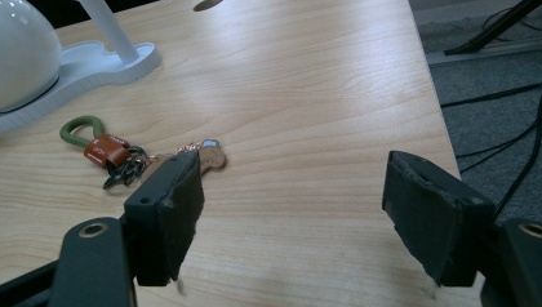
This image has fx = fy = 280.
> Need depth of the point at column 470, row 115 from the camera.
Around 96.3 cm
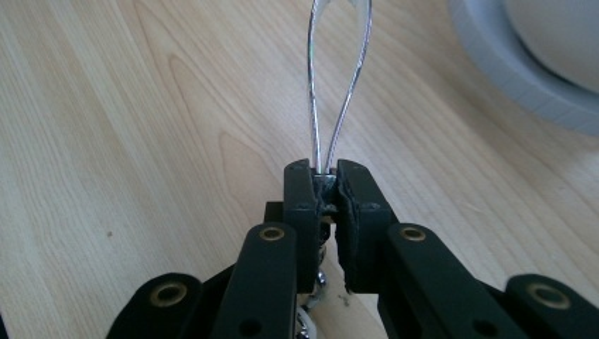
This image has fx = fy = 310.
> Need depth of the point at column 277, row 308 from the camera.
Around 5.1 cm
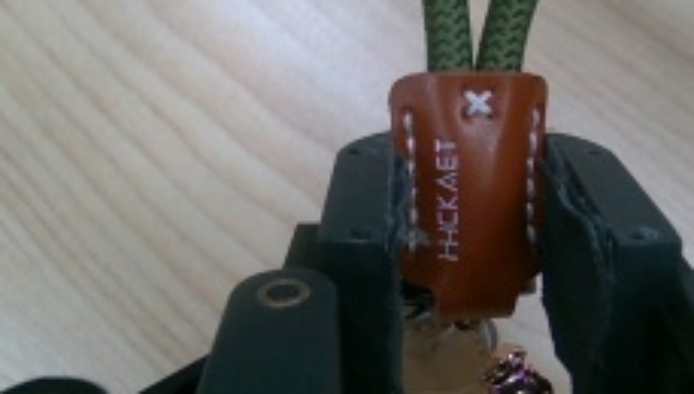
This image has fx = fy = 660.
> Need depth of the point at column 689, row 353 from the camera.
Around 6.4 cm
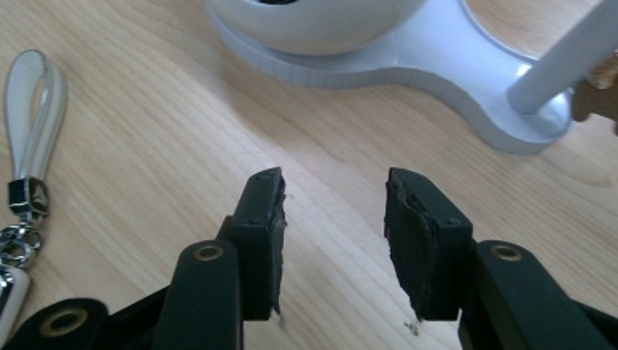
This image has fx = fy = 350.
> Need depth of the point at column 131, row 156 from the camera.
Around 18.4 cm
